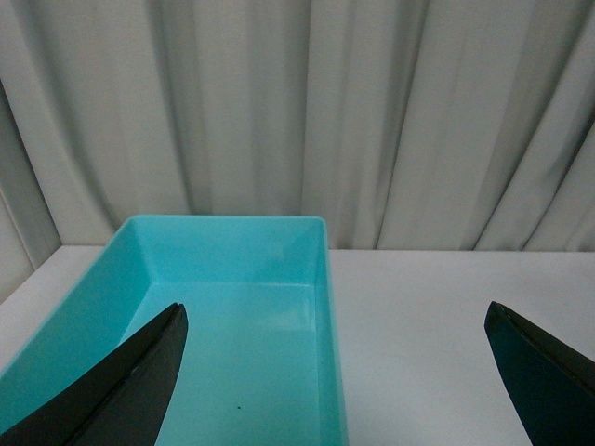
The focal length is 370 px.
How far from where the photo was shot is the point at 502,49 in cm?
39.9

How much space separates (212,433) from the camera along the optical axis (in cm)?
32.5

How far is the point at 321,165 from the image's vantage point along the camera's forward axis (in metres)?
0.49

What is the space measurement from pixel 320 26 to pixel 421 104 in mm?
145

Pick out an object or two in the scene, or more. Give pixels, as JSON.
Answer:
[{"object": "teal bin", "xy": [232, 229]}]

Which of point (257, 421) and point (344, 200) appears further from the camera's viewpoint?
point (344, 200)

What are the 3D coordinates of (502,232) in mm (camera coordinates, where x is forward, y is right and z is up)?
(559, 311, -7)

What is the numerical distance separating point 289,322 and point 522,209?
1.224 feet

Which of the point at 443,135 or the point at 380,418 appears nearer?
the point at 380,418

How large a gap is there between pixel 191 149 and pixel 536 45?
0.43 m

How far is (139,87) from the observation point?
0.42 m

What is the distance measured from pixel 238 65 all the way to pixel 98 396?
409mm

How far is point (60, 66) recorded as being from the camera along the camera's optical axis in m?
0.42

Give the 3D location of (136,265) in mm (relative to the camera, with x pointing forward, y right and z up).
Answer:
(458, -200, -46)

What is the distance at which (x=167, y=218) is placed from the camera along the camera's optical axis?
446mm

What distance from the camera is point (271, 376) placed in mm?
375

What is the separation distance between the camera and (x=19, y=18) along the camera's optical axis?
1.260 feet

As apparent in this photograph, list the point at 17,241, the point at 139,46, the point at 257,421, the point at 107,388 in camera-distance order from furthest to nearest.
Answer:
the point at 17,241 > the point at 139,46 > the point at 257,421 > the point at 107,388
